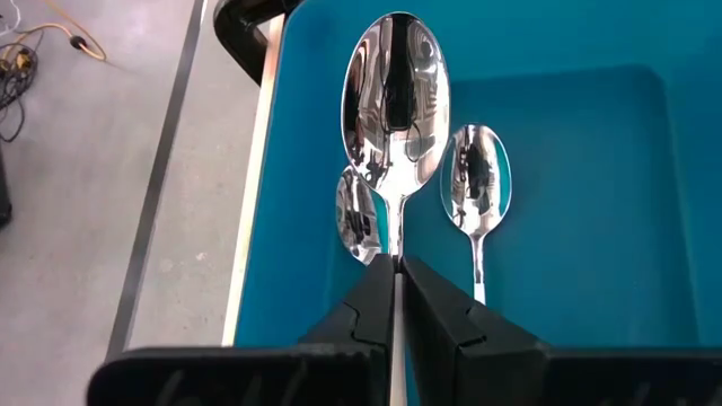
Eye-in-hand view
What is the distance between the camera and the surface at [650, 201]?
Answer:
0.165 metres.
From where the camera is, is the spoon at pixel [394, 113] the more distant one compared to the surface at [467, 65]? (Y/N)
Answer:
N.
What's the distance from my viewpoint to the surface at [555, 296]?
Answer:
0.167 metres.
